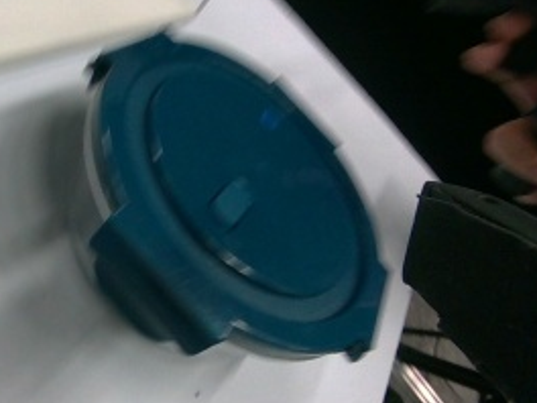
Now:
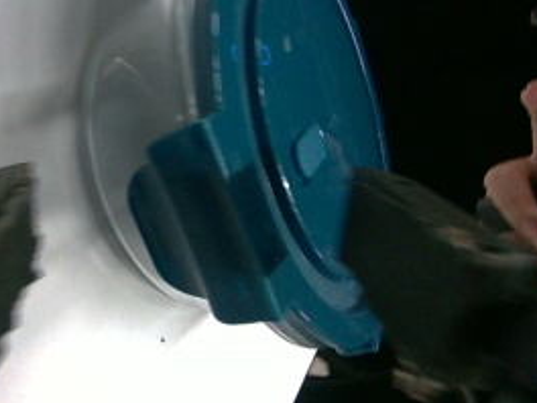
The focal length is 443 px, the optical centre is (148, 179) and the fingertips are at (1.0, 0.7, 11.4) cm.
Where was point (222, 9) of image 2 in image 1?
[114, 134]
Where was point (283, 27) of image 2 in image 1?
[183, 123]
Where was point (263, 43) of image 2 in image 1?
[163, 143]
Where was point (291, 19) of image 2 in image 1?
[191, 114]
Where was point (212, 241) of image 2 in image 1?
[155, 293]
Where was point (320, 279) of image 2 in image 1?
[278, 303]
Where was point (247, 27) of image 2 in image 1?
[145, 136]
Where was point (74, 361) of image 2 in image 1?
out of view
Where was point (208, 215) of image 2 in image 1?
[144, 276]
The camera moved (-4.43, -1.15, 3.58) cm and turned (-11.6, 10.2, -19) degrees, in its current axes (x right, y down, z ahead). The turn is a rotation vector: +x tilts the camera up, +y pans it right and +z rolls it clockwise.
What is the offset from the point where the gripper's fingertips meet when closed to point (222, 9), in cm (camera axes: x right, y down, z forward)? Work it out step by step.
In image 1: (114, 134)
Lens distortion: small
Without the rotation = (114, 134) rotated by (11.6, -10.2, 19) degrees = (64, 16)
Disparity in x = 64 - 222 = -158 px
Pixels from centre = 64 - 148 = -84 px
Depth = (focal length * move right - pixels from centre * move ahead) / disparity = (443 * (-4.43) - (-84) * 3.58) / (-158) = (-1962.49 - (-300.72)) / (-158) = -1661.77 / (-158) = 10.5 cm
Right of the camera = (x - centre x) * depth / focal length = (222 - 148) * 10.5 / 443 = 1.8 cm
Down from the camera = (y - centre y) * depth / focal length = (9 - 179) * 10.5 / 443 = -4.0 cm
Offset = (right, down, depth) - fingertips = (1.8, -4.0, 10.5) - (1.0, 0.7, 11.4) = (0.8, -4.7, -0.9) cm
If I closed now, would that point be between the fingertips? no
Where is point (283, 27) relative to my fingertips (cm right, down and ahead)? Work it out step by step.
In image 1: (183, 123)
Lens distortion: small
Without the rotation = (183, 123) rotated by (11.6, -10.2, 19) degrees = (137, 32)
Disparity in x = 137 - 283 = -146 px
Pixels from centre = 137 - 148 = -11 px
Depth = (focal length * move right - pixels from centre * move ahead) / disparity = (443 * (-4.43) - (-11) * 3.58) / (-146) = (-1962.49 - (-39.38)) / (-146) = -1923.11 / (-146) = 13.2 cm
Right of the camera = (x - centre x) * depth / focal length = (283 - 148) * 13.2 / 443 = 4.0 cm
Down from the camera = (y - centre y) * depth / focal length = (27 - 179) * 13.2 / 443 = -4.5 cm
Offset = (right, down, depth) - fingertips = (4.0, -4.5, 13.2) - (1.0, 0.7, 11.4) = (3.0, -5.2, 1.8) cm
If I closed now, would that point be between the fingertips? no
